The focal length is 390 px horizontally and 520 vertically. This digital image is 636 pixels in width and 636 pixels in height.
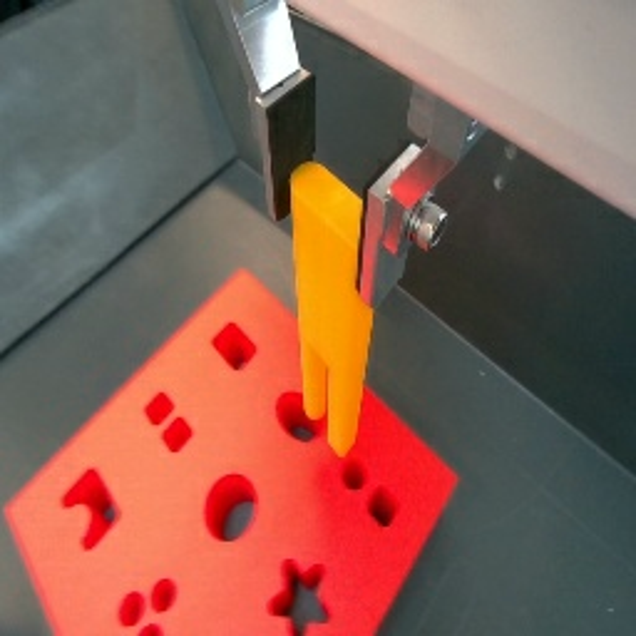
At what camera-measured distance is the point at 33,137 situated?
0.41 m

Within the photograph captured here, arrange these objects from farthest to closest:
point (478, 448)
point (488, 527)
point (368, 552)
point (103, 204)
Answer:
point (103, 204)
point (478, 448)
point (488, 527)
point (368, 552)

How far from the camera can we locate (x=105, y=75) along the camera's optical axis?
44.9 centimetres

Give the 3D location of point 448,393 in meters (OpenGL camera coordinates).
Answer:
(0.124, -0.051, -0.348)

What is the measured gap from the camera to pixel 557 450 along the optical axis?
31.9 cm

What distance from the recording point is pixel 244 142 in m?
0.49

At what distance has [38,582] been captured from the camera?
250 mm

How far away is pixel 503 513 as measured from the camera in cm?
30.0

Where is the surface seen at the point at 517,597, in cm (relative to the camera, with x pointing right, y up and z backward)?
(14.8, -15.0, -27.3)

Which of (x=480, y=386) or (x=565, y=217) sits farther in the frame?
(x=480, y=386)

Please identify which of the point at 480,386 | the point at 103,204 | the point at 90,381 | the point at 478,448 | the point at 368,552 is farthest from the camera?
the point at 103,204

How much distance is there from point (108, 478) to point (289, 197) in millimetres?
221

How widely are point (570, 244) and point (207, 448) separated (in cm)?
28.4

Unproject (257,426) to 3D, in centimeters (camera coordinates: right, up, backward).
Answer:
(-4.0, -6.1, -29.2)

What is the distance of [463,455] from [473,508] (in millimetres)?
32

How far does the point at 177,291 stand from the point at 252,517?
0.21 meters

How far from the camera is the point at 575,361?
30.4cm

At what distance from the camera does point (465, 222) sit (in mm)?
323

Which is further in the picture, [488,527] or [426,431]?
[426,431]

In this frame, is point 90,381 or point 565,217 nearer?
point 565,217

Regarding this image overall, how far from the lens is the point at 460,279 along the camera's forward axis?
1.146 feet

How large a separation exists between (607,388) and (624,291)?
65mm

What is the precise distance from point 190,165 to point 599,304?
1.445 feet
